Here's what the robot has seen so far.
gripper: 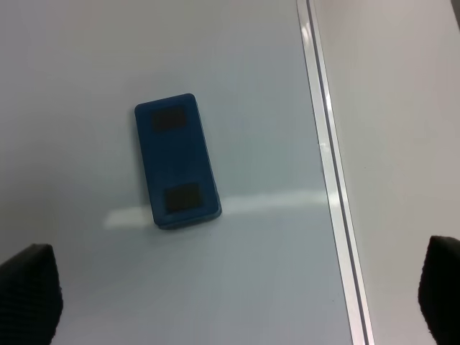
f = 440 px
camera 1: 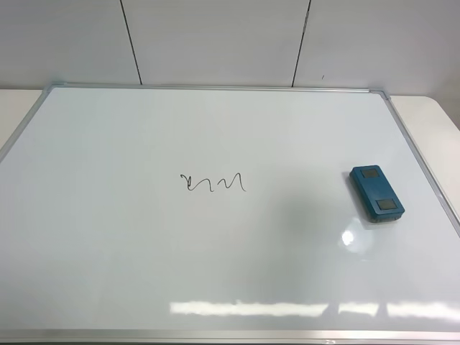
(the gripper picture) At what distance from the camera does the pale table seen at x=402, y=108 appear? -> 0.417 m
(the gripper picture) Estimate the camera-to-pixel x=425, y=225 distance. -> 0.380 m
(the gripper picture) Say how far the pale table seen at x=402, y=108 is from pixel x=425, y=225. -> 0.113 m
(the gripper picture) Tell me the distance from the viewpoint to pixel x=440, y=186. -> 0.392 m
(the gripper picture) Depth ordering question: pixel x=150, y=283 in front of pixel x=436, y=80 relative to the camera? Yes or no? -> yes
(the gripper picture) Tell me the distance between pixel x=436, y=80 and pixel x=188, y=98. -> 0.241 m
